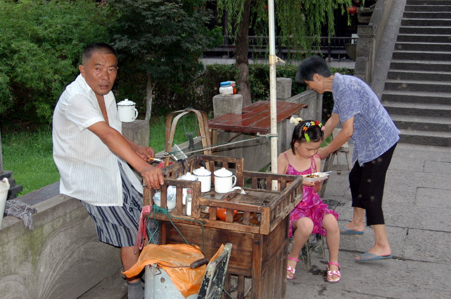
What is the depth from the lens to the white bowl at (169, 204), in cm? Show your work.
Edge pixels: (154, 203), (175, 204)
Actual span across the line of sight ≈ 14.4 cm
Span in the image = √((175 − 154)² + (204 − 203)²) = 21 px
Focal length ≈ 480 px
Depth = focal length × actual span ÷ span in the image = 480 × 14.4 ÷ 21 = 329.1 cm
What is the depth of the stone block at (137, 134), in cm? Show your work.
Edge pixels: (122, 132), (149, 132)
Actual span across the line of sight ≈ 27.3 cm
Span in the image = 149 − 122 = 27 px
Depth = focal length × actual span ÷ span in the image = 480 × 27.3 ÷ 27 = 485.3 cm
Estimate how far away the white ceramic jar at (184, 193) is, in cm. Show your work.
Edge pixels: (196, 176), (182, 203)
Actual span across the line of sight ≈ 21.2 cm
Span in the image = √((196 − 182)² + (203 − 176)²) = 30 px
Depth = focal length × actual span ÷ span in the image = 480 × 21.2 ÷ 30 = 339.2 cm
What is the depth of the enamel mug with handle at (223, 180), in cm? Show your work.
Edge pixels: (224, 167), (224, 193)
Actual span across the line of sight ≈ 17.9 cm
Span in the image = 193 − 167 = 26 px
Depth = focal length × actual span ÷ span in the image = 480 × 17.9 ÷ 26 = 330.5 cm
